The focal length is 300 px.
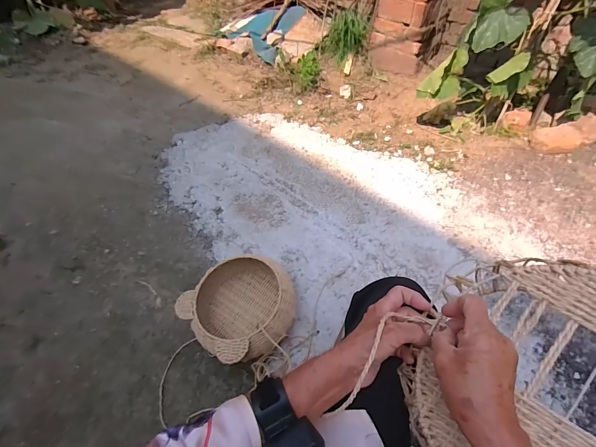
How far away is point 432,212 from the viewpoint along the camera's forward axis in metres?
1.222

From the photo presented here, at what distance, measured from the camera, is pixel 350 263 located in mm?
1066

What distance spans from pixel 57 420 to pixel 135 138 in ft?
4.046

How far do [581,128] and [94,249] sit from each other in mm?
2275

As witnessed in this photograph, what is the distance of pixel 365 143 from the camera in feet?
5.187

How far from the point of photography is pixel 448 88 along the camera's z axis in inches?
54.86

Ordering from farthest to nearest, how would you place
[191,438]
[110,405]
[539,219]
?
[539,219], [110,405], [191,438]

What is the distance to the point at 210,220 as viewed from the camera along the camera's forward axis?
1228 millimetres

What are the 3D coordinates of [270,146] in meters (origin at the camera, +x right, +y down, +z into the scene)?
(-0.139, -0.395, 1.542)

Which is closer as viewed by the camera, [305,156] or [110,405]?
[110,405]

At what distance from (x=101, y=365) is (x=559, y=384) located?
4.238ft

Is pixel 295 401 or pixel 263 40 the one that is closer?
pixel 295 401

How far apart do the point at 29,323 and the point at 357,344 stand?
111.3cm

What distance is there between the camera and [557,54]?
172.6 cm

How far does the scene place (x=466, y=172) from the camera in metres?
1.378

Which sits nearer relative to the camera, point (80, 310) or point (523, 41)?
point (80, 310)

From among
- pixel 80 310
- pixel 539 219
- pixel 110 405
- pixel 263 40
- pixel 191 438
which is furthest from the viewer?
pixel 263 40

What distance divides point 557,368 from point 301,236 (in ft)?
2.808

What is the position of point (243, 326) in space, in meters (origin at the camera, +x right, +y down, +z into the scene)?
(-0.166, 0.314, 0.919)

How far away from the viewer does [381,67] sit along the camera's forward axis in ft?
6.710

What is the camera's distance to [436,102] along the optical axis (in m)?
1.678

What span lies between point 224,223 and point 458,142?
1.214 metres

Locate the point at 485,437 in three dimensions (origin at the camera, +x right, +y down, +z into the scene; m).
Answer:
(0.158, 0.180, 0.254)
